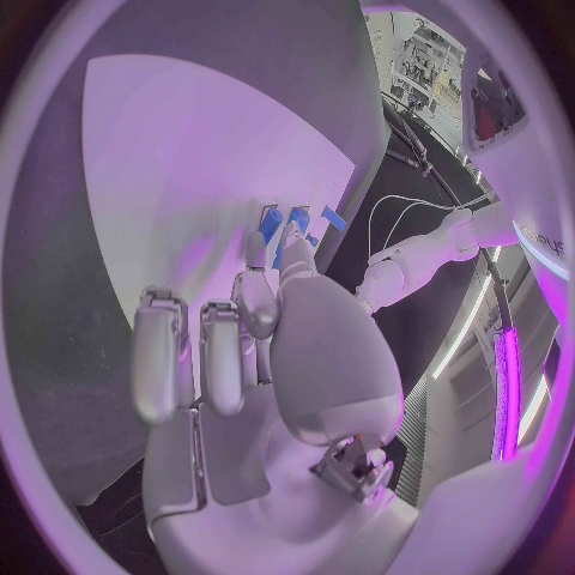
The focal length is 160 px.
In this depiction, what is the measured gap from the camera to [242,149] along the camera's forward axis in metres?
0.091

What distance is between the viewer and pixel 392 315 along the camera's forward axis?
34.60 inches

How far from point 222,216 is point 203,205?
0.020m

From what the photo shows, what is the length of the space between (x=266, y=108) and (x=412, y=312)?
1.139 metres

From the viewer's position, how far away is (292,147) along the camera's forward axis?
0.417 feet

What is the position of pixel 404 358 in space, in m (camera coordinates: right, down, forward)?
(0.845, 0.399, 0.888)

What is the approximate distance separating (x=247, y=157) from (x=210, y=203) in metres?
0.037

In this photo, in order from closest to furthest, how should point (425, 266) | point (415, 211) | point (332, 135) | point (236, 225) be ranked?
point (236, 225), point (332, 135), point (425, 266), point (415, 211)

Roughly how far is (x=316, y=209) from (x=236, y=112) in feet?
0.621

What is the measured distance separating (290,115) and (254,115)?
0.125ft

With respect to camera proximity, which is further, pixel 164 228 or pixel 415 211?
pixel 415 211

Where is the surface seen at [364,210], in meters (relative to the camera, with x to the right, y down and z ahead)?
(0.391, -0.290, 0.674)

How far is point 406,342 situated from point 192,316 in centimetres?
120.1

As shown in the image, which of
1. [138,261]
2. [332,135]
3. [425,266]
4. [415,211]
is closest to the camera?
[138,261]

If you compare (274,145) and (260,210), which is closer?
(274,145)

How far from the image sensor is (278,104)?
8.9 cm

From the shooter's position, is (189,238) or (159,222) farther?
(189,238)

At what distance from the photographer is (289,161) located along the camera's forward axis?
5.28 inches

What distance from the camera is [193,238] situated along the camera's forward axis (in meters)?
0.101

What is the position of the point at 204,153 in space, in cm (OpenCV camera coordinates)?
(-4.4, -6.0, 7.3)

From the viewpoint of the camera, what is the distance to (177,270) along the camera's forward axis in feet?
0.334

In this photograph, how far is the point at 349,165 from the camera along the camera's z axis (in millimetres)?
263

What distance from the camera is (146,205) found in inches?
2.44
